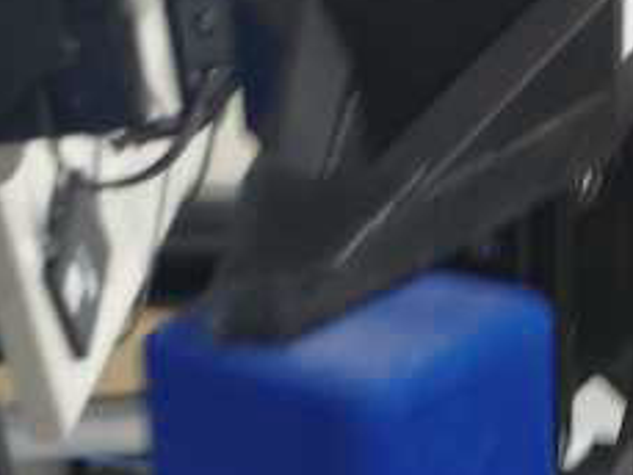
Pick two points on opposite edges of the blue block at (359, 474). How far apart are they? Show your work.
Actual size ≈ 5.3 cm
Opposite edges: (156, 474), (551, 474)
Size in the image = 551 - 156 = 395 px
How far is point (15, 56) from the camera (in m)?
0.643
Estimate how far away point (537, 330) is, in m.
0.234
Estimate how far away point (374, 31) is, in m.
0.272
